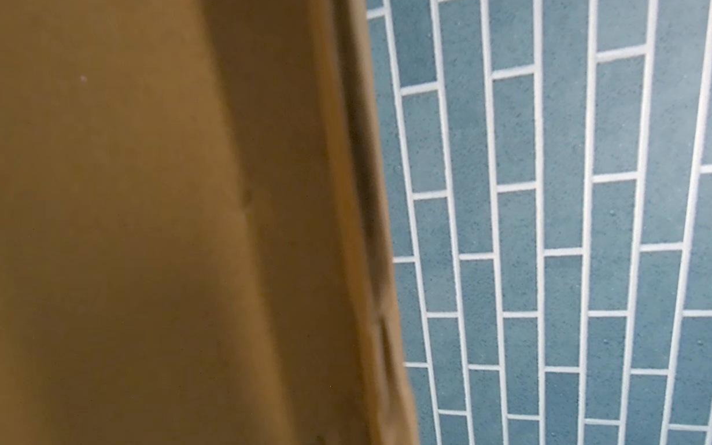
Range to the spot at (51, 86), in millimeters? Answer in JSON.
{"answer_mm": 87}
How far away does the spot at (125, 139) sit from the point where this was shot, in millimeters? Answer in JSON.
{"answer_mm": 87}
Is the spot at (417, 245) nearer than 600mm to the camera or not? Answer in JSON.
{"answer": true}
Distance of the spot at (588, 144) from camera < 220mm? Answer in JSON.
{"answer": false}
